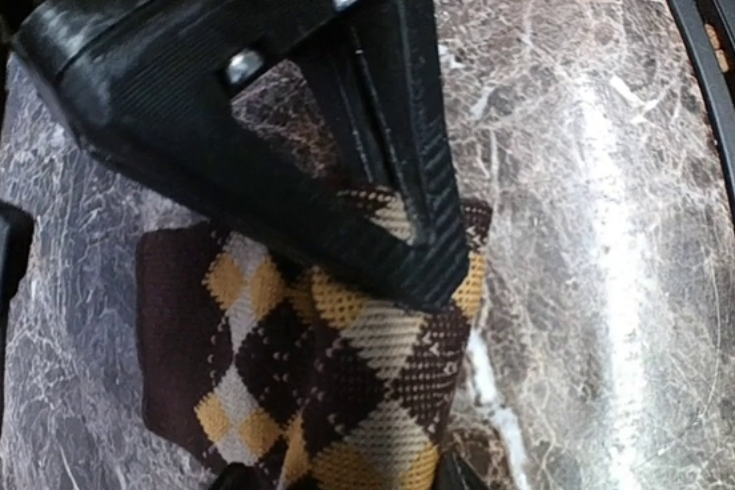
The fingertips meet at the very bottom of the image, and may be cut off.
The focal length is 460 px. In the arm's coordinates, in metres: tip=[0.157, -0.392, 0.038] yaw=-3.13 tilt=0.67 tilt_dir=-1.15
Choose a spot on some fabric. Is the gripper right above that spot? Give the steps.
Fabric: pixel (281, 370)
Going straight down, the gripper lands at: (346, 477)
Offset right in the image: about -0.021 m
Offset up in the image: about 0.022 m
Image right, in the arm's axes = (cos(yaw), sin(yaw)) = (cos(-3.13), sin(-3.13)) = (-1.000, -0.012)
Image up, in the arm's axes = (-sin(yaw), cos(yaw)) = (0.012, -1.000)
Move = offset right * image right + offset up * image up = -0.021 * (-1.000, -0.012) + 0.022 * (0.012, -1.000) = (0.021, -0.022) m
Goal = tip + move = (0.157, -0.392) + (0.021, -0.022) = (0.178, -0.414) m
Distance to move = sqrt(0.021^2 + (-0.022)^2) = 0.030 m
Lined up (within 0.02 m)? 0.030 >= 0.02, so no
